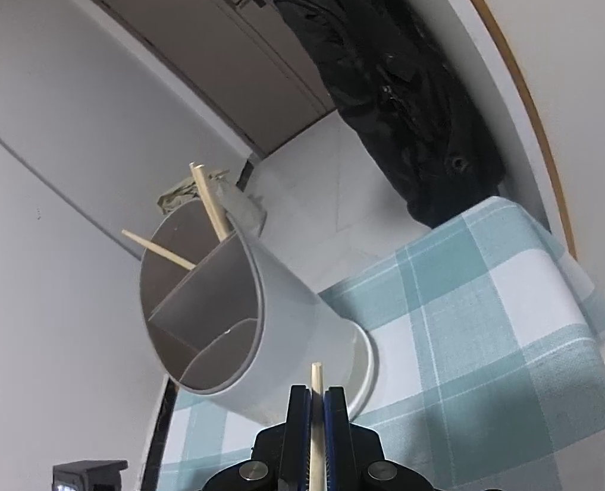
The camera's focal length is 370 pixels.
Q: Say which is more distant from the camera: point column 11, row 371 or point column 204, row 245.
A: Point column 11, row 371.
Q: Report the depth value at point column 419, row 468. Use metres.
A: 0.186 metres.
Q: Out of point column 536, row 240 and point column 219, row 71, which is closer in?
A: Point column 536, row 240.
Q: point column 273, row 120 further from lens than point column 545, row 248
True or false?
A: True.
